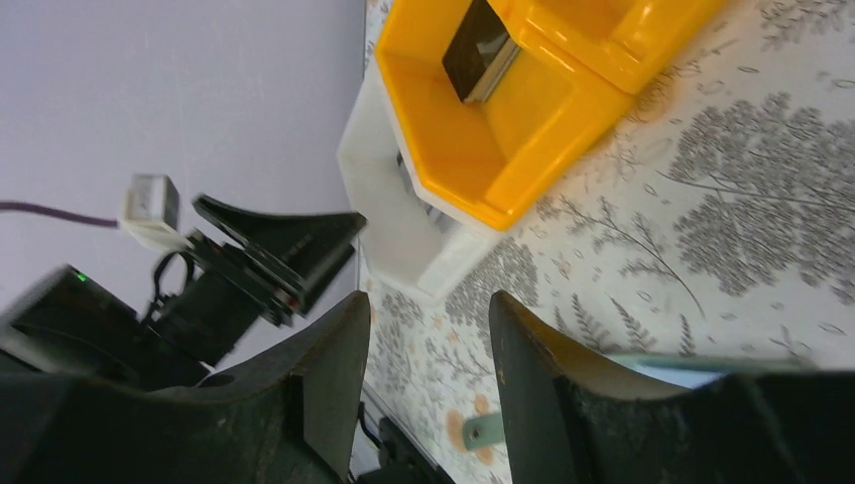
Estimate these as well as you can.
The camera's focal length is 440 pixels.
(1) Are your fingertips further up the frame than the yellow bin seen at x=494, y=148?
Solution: No.
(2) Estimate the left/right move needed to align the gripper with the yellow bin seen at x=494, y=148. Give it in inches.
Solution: Compared with the fingertips, the yellow bin seen at x=494, y=148 sits off to the side by 1.9 inches to the right.
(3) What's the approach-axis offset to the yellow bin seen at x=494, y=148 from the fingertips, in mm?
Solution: Depth-wise, along the approach, the yellow bin seen at x=494, y=148 lies in front of the fingers by 188 millimetres.
